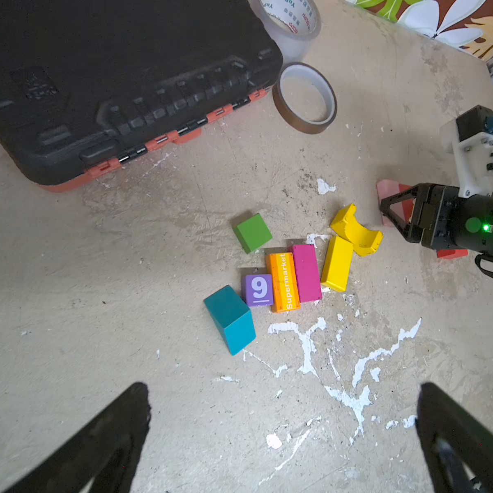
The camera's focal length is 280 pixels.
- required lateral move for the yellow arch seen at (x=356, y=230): right
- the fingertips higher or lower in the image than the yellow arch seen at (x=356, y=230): lower
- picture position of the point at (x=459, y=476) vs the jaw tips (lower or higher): lower
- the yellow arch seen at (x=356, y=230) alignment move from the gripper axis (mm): right by 97, down by 59
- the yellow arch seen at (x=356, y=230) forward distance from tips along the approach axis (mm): 263
